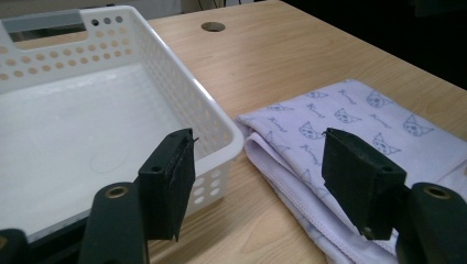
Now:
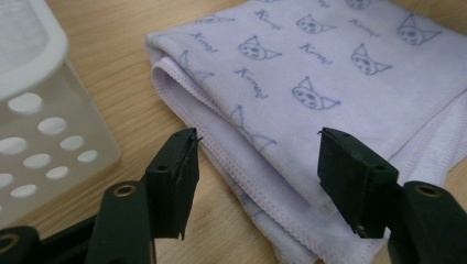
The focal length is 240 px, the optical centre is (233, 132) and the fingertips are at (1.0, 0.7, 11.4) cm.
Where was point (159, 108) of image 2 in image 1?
[244, 163]
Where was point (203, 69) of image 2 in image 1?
[283, 144]
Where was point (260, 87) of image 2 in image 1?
[316, 158]
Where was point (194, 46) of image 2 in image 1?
[272, 127]
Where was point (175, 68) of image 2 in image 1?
[263, 141]
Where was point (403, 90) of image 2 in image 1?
[409, 167]
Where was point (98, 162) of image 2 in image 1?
[216, 196]
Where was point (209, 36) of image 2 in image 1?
[280, 120]
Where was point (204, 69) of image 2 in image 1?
[283, 144]
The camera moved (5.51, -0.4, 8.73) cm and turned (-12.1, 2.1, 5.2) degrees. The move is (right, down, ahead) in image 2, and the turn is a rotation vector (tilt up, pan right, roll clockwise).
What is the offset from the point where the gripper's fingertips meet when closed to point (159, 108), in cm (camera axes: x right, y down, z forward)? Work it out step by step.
In image 1: (244, 163)
Lens distortion: small
Corrected for the turn = (244, 163) rotated by (12.1, -2.1, -5.2) degrees = (236, 111)
Shift in x = 236 - 159 = 77 px
Pixels from centre = 236 - 233 = 3 px
Depth = (focal length × move right - pixels from centre × move ahead) / shift = (240 × 5.51 - 3 × 8.73) / 77 = (1322.4 - 26.19) / 77 = 1296.21 / 77 = 16.8 cm
Right of the camera = (x - centre x) × depth / focal length = (159 - 233) × 16.8 / 240 = -5.2 cm
Down from the camera = (y - centre y) × depth / focal length = (108 - 132) × 16.8 / 240 = -1.7 cm
From the fingertips = (right, down, depth) - fingertips = (-5.2, -1.7, 16.8) - (1.0, 0.7, 11.4) = (-6.2, -2.4, 5.4) cm
Would the fingertips close on that exact spot? no
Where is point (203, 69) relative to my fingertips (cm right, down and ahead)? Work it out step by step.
In image 1: (283, 144)
Lens distortion: small
Corrected for the turn = (283, 144) rotated by (12.1, -2.1, -5.2) degrees = (273, 89)
Shift in x = 273 - 203 = 70 px
Pixels from centre = 273 - 233 = 40 px
Depth = (focal length × move right - pixels from centre × move ahead) / shift = (240 × 5.51 - 40 × 8.73) / 70 = (1322.4 - 349.2) / 70 = 973.2 / 70 = 13.9 cm
Right of the camera = (x - centre x) × depth / focal length = (203 - 233) × 13.9 / 240 = -1.7 cm
Down from the camera = (y - centre y) × depth / focal length = (69 - 132) × 13.9 / 240 = -3.6 cm
From the fingertips = (right, down, depth) - fingertips = (-1.7, -3.6, 13.9) - (1.0, 0.7, 11.4) = (-2.7, -4.3, 2.5) cm
Would the fingertips close on that exact spot? no
